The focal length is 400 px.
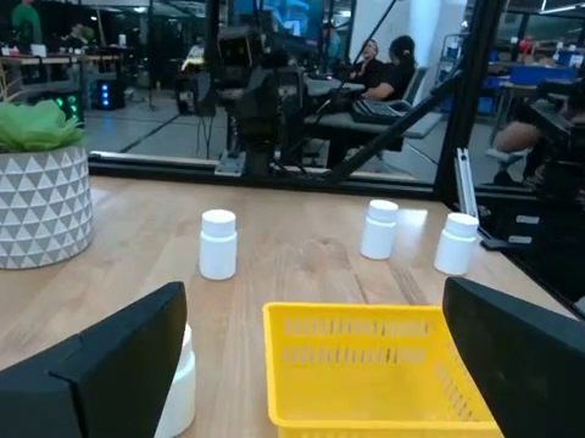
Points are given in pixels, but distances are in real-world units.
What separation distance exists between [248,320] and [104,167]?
19.58 inches

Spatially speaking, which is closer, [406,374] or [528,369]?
[528,369]

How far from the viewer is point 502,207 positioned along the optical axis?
787 mm

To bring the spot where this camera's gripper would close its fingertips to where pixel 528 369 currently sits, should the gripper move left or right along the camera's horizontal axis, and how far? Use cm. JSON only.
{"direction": "right", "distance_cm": 4.0}

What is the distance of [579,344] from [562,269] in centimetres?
104.4

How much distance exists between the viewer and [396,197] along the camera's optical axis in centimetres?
75.5

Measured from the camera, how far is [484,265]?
52.5 cm

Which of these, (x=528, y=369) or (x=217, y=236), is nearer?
(x=528, y=369)

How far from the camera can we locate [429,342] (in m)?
0.316

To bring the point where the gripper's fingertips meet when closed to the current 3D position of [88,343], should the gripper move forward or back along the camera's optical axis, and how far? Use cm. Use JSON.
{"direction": "back", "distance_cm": 4.2}

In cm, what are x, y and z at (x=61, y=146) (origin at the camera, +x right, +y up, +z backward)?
(-23.3, 7.3, -38.7)

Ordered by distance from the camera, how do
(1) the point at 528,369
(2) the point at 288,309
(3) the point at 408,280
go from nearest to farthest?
(1) the point at 528,369 < (2) the point at 288,309 < (3) the point at 408,280

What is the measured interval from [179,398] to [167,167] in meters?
0.561

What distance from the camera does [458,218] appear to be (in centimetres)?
48.5

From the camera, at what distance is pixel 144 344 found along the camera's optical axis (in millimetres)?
78

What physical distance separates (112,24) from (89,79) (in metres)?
0.548

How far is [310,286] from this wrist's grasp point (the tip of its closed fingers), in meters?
0.324

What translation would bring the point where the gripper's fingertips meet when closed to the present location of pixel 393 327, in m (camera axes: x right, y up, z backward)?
(0.074, -0.066, -0.205)

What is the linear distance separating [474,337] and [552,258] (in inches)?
37.41

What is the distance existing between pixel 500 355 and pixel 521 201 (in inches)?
32.05

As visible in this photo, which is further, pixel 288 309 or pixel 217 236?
pixel 217 236

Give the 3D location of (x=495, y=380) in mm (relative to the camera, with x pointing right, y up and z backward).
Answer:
(44, -35, -87)

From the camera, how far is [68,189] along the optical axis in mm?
400

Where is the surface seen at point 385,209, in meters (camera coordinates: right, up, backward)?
(0.115, 0.011, -0.493)

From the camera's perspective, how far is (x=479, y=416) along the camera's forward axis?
0.818 ft

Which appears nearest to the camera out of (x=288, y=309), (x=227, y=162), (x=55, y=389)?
(x=55, y=389)

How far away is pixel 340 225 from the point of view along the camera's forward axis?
59.9 cm
